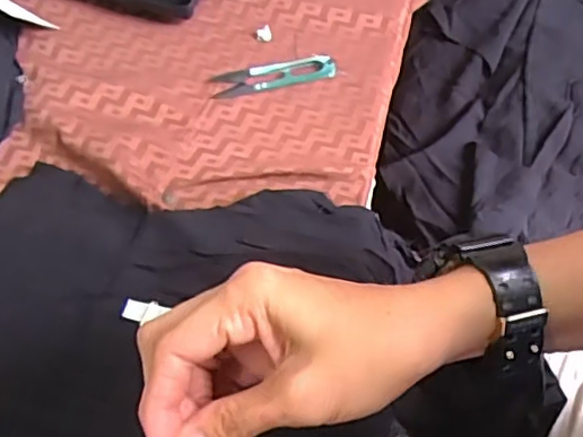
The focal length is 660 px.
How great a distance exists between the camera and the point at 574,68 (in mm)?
642

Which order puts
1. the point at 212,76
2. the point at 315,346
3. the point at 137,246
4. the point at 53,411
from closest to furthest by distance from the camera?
the point at 315,346 < the point at 53,411 < the point at 137,246 < the point at 212,76

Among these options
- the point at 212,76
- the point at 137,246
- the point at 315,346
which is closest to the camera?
the point at 315,346

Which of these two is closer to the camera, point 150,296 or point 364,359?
point 364,359

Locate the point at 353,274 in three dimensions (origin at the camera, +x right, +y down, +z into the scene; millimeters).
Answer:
(43, 40, 462)

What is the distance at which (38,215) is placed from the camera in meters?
0.497

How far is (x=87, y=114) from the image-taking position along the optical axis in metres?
0.523

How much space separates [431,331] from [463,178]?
1.221 ft

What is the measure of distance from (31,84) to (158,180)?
0.476 feet

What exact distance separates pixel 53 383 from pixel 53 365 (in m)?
0.012

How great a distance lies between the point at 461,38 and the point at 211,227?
0.380m

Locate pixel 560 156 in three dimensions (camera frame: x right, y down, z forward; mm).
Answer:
(251, -58, 597)

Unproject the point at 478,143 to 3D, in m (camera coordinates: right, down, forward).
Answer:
(0.179, -0.071, 0.620)

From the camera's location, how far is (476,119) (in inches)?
25.16

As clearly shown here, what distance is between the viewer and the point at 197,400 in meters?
0.298

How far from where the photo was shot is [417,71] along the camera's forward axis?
714 mm

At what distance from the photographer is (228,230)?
465mm

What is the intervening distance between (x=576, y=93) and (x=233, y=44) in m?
0.330

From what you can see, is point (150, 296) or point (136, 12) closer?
point (150, 296)

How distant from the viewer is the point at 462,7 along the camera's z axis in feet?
2.294

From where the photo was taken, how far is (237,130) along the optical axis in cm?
52.0

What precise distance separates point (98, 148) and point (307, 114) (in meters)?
0.160

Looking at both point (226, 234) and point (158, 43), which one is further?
point (158, 43)
